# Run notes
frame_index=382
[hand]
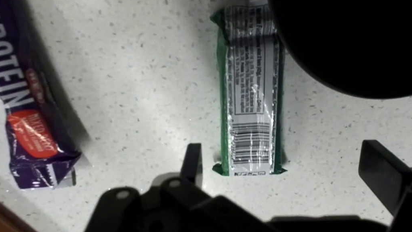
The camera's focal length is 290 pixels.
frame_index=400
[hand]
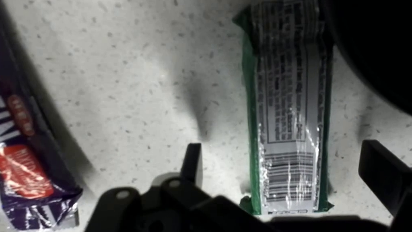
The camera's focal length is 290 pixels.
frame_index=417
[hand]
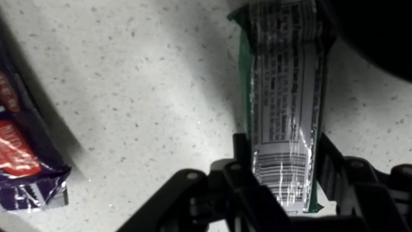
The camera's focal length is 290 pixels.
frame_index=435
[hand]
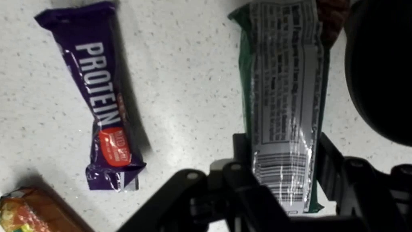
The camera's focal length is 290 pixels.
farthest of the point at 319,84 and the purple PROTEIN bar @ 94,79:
the purple PROTEIN bar @ 94,79
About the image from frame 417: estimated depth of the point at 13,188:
17.6 centimetres
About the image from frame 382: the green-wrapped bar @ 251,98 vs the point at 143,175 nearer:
the green-wrapped bar @ 251,98
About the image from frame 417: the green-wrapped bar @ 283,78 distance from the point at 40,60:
13.2 centimetres
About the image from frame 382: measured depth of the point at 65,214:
25.5 centimetres
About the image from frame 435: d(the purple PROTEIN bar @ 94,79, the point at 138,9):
5.9 centimetres
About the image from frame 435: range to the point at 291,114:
14.0 centimetres
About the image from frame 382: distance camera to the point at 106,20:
19.3 centimetres
